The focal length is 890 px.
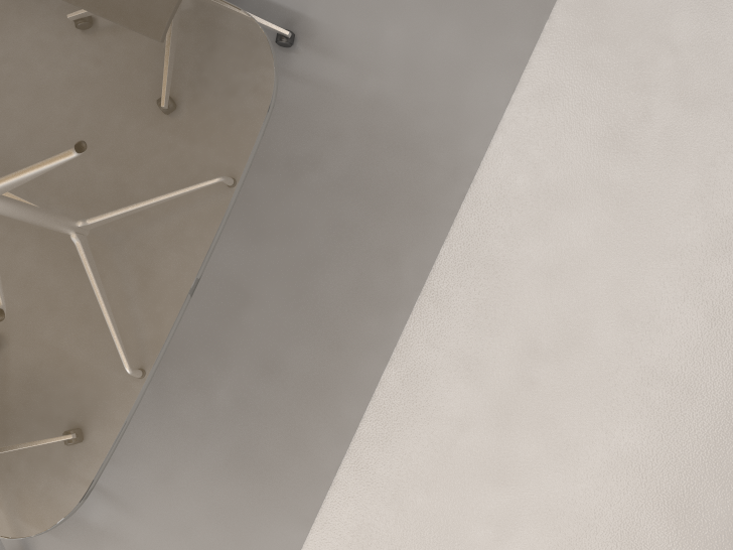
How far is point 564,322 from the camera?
2563 millimetres

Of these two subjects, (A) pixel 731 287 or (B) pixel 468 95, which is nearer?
(A) pixel 731 287

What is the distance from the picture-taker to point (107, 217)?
205 centimetres

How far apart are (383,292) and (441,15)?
86cm

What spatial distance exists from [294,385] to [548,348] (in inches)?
29.7

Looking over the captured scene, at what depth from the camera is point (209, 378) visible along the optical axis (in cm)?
271

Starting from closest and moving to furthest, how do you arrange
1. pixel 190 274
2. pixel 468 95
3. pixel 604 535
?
pixel 190 274 → pixel 604 535 → pixel 468 95

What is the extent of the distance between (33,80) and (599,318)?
1.62 metres

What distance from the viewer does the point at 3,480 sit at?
2.02 metres

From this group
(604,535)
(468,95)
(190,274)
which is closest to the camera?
(190,274)

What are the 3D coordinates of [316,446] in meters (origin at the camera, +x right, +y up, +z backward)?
(-0.15, -0.51, -2.64)

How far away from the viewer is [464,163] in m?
2.65

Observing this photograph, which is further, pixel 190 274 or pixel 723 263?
pixel 723 263

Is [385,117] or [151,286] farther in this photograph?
[385,117]

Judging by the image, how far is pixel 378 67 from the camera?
8.94 feet

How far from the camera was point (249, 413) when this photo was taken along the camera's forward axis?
2.68 m

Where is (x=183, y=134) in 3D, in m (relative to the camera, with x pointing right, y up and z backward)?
(-0.42, 0.32, -2.04)

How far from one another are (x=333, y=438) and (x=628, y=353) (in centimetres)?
89

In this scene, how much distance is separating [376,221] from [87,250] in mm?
924

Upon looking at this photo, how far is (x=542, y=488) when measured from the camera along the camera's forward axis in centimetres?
253

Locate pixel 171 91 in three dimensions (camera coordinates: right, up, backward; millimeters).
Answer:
(-447, 422, -2051)

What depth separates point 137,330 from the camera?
2008mm

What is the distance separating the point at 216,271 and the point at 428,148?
746 millimetres
